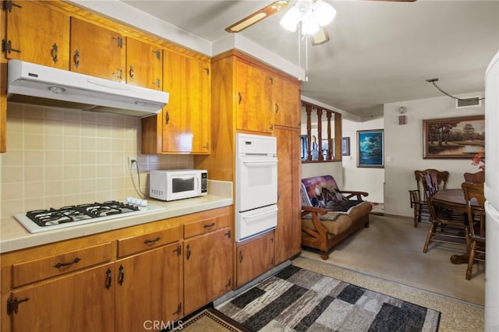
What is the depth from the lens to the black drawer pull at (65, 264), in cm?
133.2
